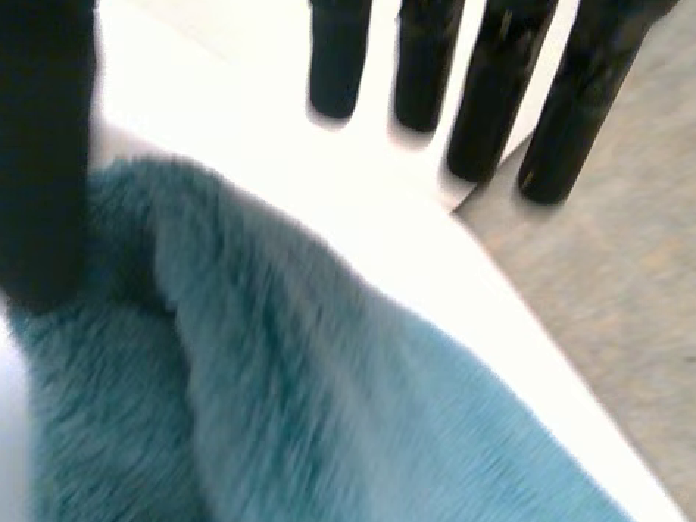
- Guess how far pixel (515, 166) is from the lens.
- 0.807 meters
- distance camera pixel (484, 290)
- 0.648 meters
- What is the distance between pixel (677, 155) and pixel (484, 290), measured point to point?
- 0.267 meters
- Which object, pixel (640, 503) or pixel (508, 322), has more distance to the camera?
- pixel (508, 322)
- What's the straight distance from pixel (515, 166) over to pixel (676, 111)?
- 0.200 meters
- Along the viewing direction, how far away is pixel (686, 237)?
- 0.625 meters
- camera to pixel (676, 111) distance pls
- 0.680 meters
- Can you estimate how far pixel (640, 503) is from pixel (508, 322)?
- 0.205 meters
